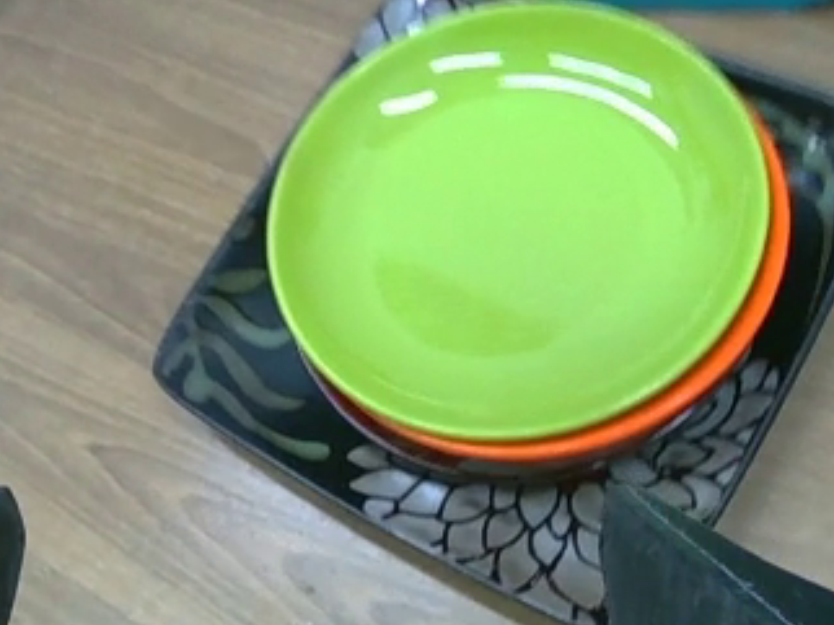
### Not the length, the width: how wide is the bowl at pixel (x=532, y=154), in m?
approximately 0.150 meters

### If you measured straight from the black square floral plate at pixel (x=226, y=359) to the bowl at pixel (x=532, y=154) with a ruler, what would you get, in m?
approximately 0.125 meters

### From where this photo was taken, how far away is the bowl at pixel (x=532, y=154), in m?
approximately 0.325 meters

